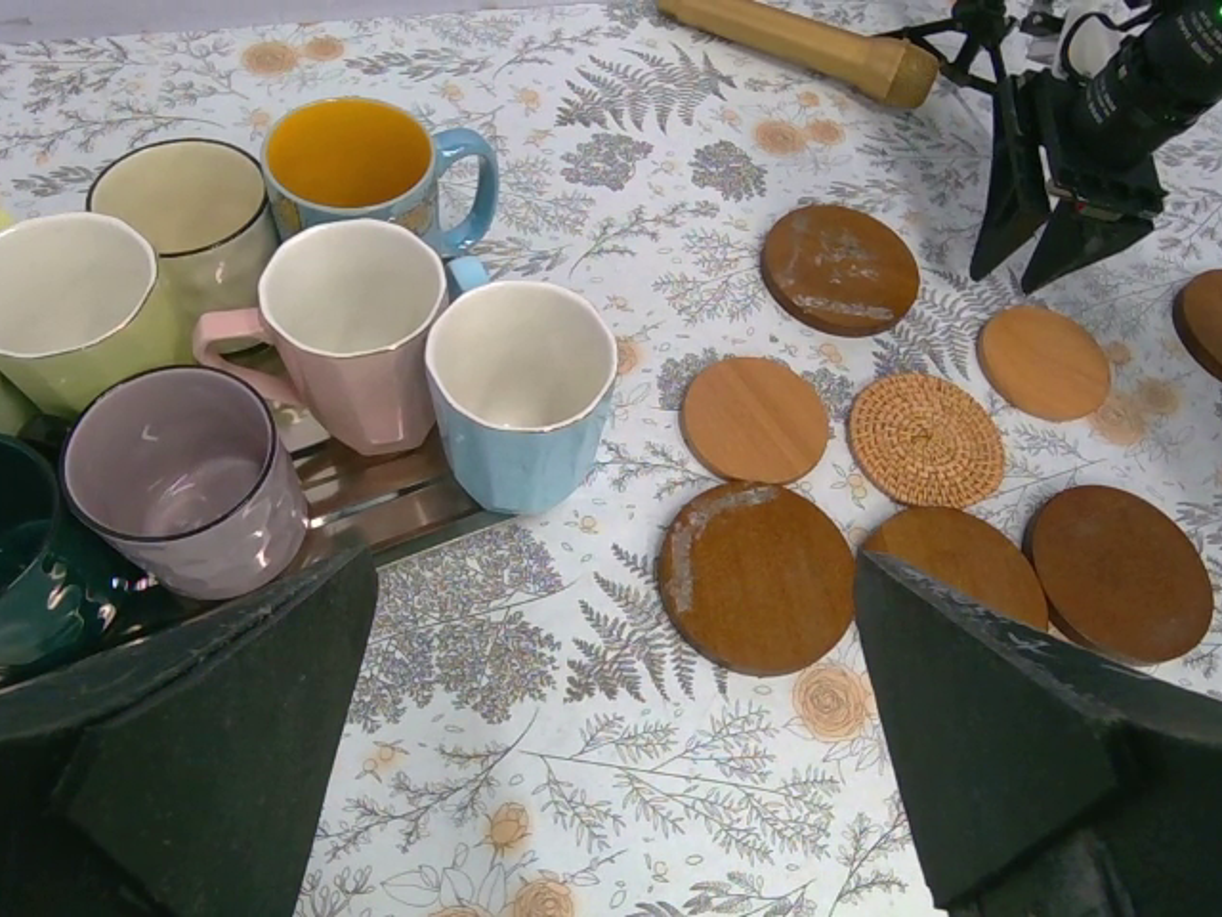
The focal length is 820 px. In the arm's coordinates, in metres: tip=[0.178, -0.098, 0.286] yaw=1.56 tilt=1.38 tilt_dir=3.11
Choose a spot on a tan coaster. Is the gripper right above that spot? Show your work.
Tan coaster: at (927, 440)
Going straight down, the gripper lands at: (552, 788)
Offset right in the picture ~ 0.220 m
Offset up in the picture ~ 0.206 m
Picture right, in the arm's axes = (cos(yaw), sin(yaw)) = (cos(1.56), sin(1.56)) = (0.011, 1.000)
Picture up, in the arm's axes = (-sin(yaw), cos(yaw)) = (-1.000, 0.011)
Move = offset right * picture right + offset up * picture up = 0.220 * (0.011, 1.000) + 0.206 * (-1.000, 0.011) = (-0.204, 0.222) m
Target = tip + move = (0.178, -0.098) + (-0.204, 0.222) = (-0.026, 0.124) m
Distance to move = sqrt((-0.204)**2 + 0.222**2) = 0.301 m
Lined up (within 0.02 m)? 0.301 >= 0.02, so no
